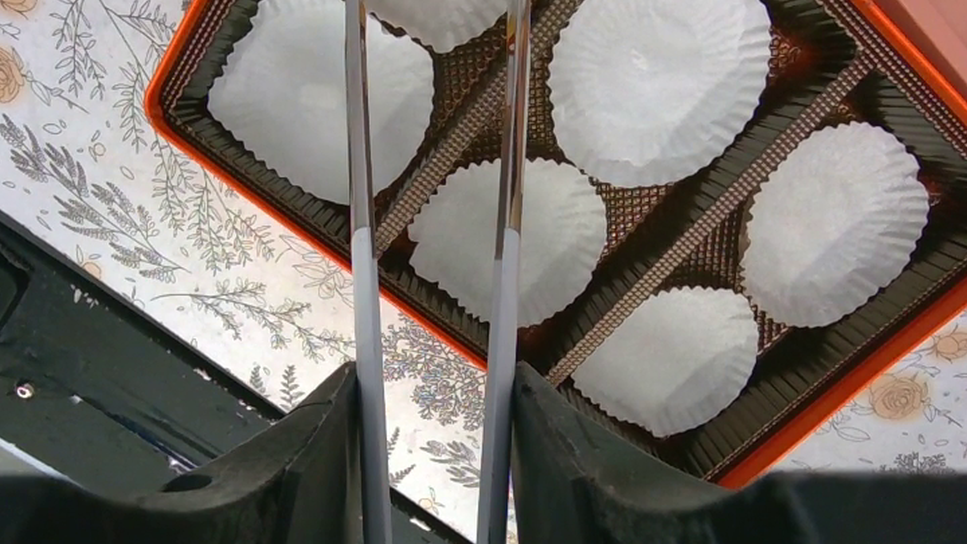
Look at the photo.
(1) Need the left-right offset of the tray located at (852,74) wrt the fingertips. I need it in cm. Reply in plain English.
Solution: Maybe 15.9 centimeters right.
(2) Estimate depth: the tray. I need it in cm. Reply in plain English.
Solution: I'd estimate 22.1 centimeters.
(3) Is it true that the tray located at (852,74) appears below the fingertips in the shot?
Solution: No.
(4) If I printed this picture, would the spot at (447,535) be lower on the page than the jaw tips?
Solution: Yes.
